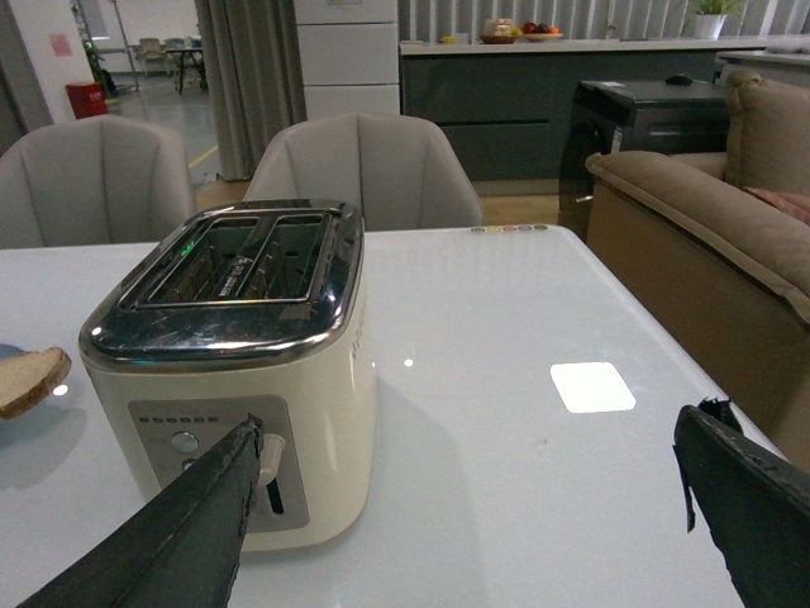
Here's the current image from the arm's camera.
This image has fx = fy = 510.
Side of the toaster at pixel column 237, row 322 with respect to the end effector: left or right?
I'd say left.
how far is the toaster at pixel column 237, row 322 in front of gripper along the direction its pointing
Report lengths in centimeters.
Close to 15 cm.
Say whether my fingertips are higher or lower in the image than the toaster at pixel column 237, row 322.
The fingertips are lower in the image.
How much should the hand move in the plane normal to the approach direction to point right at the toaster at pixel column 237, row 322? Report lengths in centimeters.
The gripper should go 10 cm to the left and 7 cm down.
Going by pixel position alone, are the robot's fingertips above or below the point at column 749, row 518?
The robot's fingertips appear above the point at column 749, row 518 in the image.
